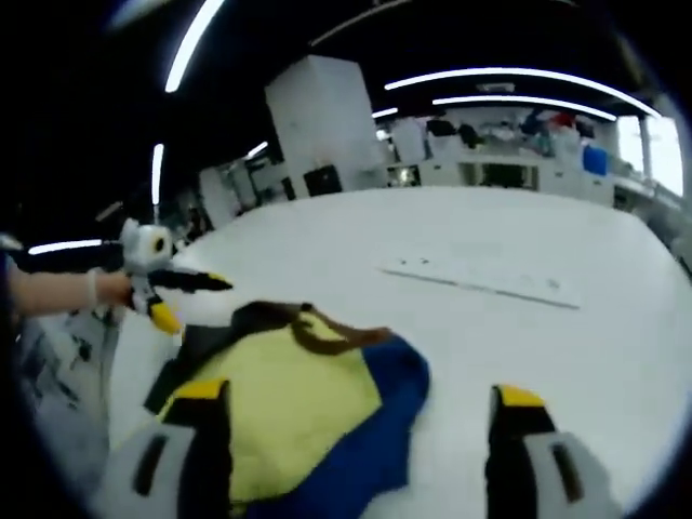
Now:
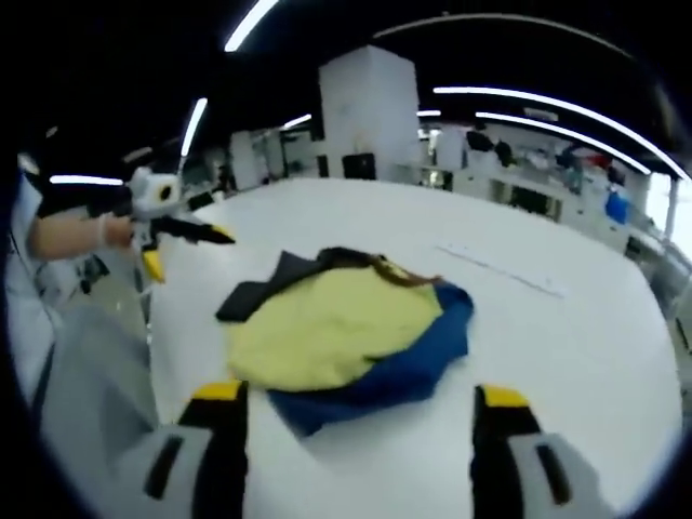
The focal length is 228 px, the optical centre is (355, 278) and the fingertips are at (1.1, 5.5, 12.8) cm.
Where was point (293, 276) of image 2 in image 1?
[202, 354]
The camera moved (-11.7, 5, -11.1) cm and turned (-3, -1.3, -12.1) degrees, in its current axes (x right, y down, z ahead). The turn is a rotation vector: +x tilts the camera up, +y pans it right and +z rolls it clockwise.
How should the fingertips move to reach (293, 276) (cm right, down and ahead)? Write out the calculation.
In image 1: (202, 354)
Lens distortion: too large to triangulate
Depth: about 35.5 cm
Right of the camera: about -9.9 cm
Down from the camera: about -0.4 cm
From the fingertips = (right, down, depth) - fingertips = (-9.9, -0.4, 35.5) - (1.1, 5.5, 12.8) = (-11.0, -5.9, 22.7) cm
Would closing now pinch that exact spot? no
